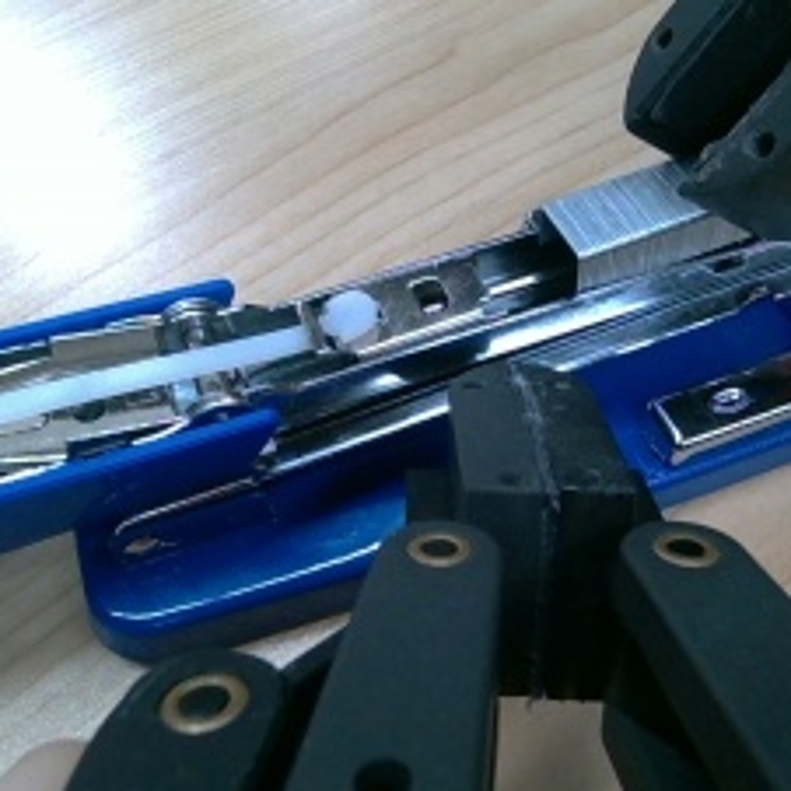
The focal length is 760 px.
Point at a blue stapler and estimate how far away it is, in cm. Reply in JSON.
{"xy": [194, 428], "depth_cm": 9.2}
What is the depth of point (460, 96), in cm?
18.5
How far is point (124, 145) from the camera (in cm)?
16.9
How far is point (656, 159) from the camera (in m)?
0.17
